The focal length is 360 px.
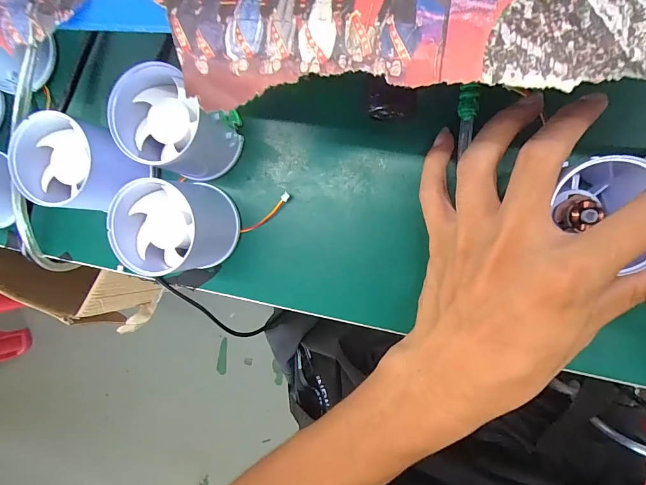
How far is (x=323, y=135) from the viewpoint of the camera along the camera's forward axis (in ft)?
0.731

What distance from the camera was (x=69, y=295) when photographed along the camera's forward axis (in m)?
0.662

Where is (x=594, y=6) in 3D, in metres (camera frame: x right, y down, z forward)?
(0.082, -0.071, 0.108)

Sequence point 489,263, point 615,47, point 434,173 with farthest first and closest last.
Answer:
point 434,173
point 489,263
point 615,47

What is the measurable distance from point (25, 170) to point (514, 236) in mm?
260

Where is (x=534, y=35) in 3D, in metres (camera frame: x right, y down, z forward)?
(0.064, -0.063, 0.109)

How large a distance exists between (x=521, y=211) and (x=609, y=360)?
0.403 feet

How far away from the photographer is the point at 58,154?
0.708 ft

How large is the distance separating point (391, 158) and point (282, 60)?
10.9 cm

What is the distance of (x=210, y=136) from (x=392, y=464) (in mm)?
205

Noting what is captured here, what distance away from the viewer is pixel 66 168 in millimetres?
219

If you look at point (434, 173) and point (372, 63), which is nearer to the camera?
point (372, 63)

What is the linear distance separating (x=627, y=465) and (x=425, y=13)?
0.403 m

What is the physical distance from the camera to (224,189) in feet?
0.766

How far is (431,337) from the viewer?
0.608 ft

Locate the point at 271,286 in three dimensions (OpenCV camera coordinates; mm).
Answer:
(-34, 29, 240)

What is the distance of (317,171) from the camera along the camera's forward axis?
0.226 metres

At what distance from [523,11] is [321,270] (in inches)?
6.36

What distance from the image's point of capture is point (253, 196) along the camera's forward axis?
234mm

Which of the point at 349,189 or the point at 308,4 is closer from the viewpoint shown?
the point at 308,4

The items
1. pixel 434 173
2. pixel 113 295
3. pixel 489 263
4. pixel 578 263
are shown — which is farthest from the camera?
pixel 113 295

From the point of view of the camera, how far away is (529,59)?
0.359ft
